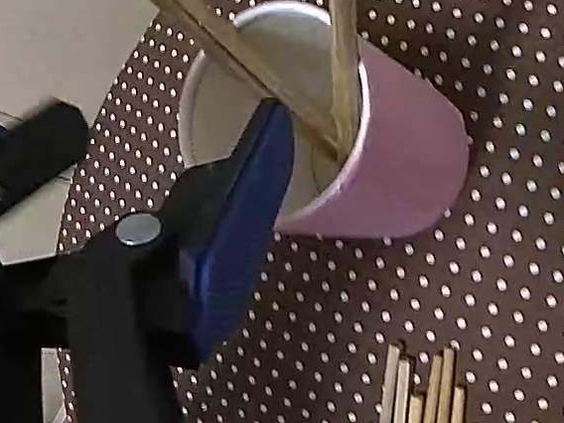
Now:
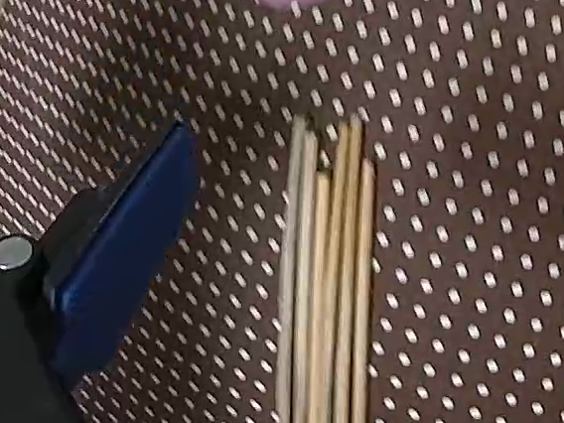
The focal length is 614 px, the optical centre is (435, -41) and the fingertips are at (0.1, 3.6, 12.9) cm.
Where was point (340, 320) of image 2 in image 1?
out of view
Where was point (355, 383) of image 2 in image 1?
out of view
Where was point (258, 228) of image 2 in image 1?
[354, 416]
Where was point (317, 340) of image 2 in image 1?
out of view
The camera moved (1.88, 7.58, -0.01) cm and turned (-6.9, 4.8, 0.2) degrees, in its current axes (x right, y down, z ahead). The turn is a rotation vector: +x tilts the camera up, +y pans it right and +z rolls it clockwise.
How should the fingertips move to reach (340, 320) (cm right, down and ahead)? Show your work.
Same point in image 1: out of view, so can't triangulate
Estimated depth: about 21.9 cm
Right of the camera: about -3.9 cm
Down from the camera: about 14.9 cm
Offset = (right, down, depth) - fingertips = (-3.9, 14.9, 21.9) - (0.1, 3.6, 12.9) = (-4.0, 11.3, 9.0) cm
Would the fingertips close on that exact spot? no
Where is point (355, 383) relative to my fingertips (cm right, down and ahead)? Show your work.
Same point in image 1: out of view, so can't triangulate
Estimated depth: about 20.6 cm
Right of the camera: about -3.3 cm
Down from the camera: about 17.4 cm
Offset = (right, down, depth) - fingertips = (-3.3, 17.4, 20.6) - (0.1, 3.6, 12.9) = (-3.4, 13.8, 7.7) cm
Would the fingertips close on that exact spot? no
